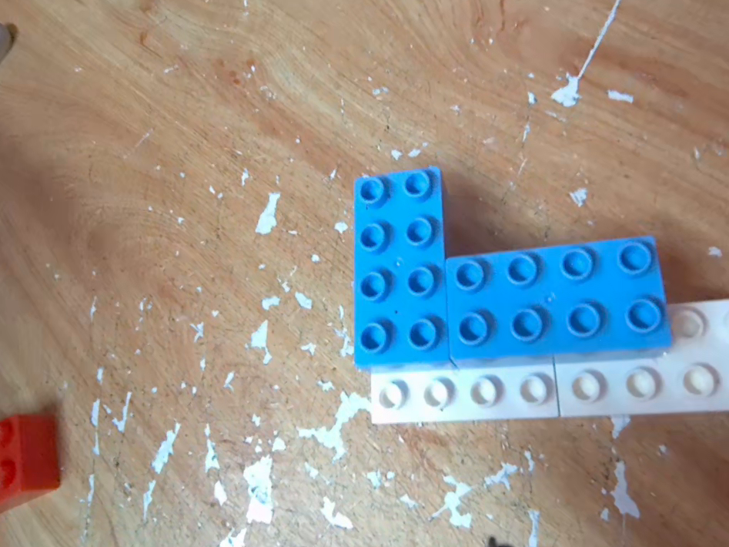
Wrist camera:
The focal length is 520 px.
**Question:** Which direction word would guide someone correctly about where the white lego brick at pixel <713, 372> is relative to the blue brick at pixel <563, 298>, left or right?
**Answer:** right

**Question:** Suppose a pointer is wrongly resting on the blue brick at pixel <563, 298> instead of the white lego brick at pixel <713, 372>. To fix it, should it slide right or left in the picture?
**Answer:** right

